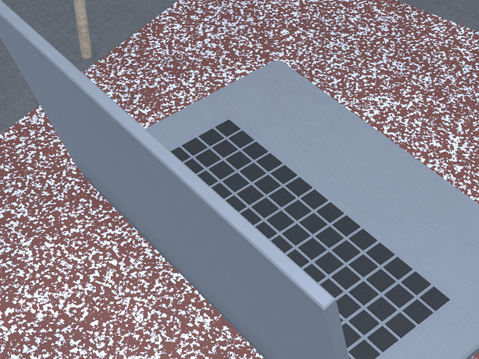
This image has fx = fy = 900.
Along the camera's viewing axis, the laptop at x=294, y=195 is 30 in out.
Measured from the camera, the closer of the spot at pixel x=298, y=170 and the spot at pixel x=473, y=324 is the spot at pixel x=473, y=324.
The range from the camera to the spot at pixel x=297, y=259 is 28 in.
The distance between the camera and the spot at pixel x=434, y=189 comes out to 30 in.
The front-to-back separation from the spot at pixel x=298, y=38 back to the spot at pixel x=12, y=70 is 55 in.
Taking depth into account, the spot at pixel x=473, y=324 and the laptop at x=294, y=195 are 7 in apart.
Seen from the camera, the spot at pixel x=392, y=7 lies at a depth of 38 in.
